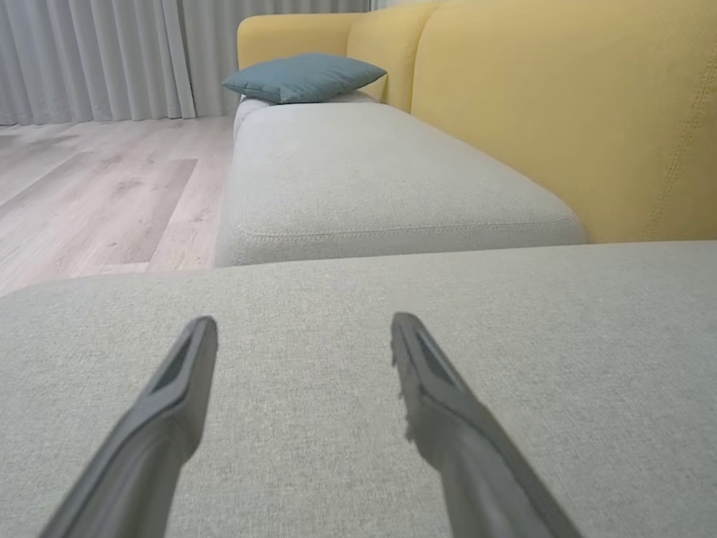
how far away is the teal pillow located at (301, 76) from the camera in this shot
Use a full sentence. Looking through the camera, the teal pillow located at (301, 76) is about 64.0 in away.
I'd like the distance from the camera to the yellow backrest located at (627, 99). Use a full sentence. The camera depth at the yellow backrest located at (627, 99) is 26.9 in.
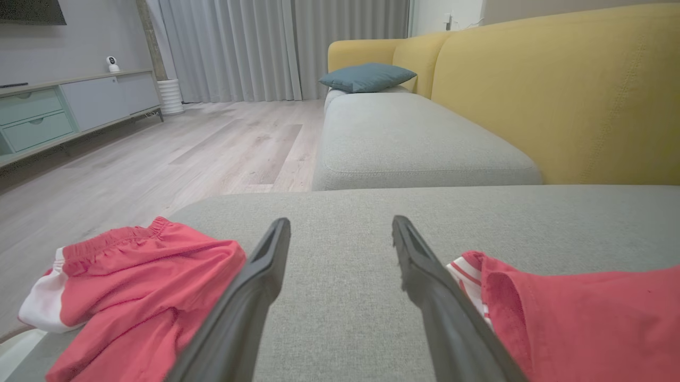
how far away is the pale wood floor located at (159, 159) from the camera in this shot
Use a full sentence. Looking through the camera, the pale wood floor located at (159, 159) is about 65.4 in away.
I'd like the distance from the camera to the low cabinet located at (69, 106). Use a full sentence. The camera depth at the low cabinet located at (69, 106) is 64.8 in.
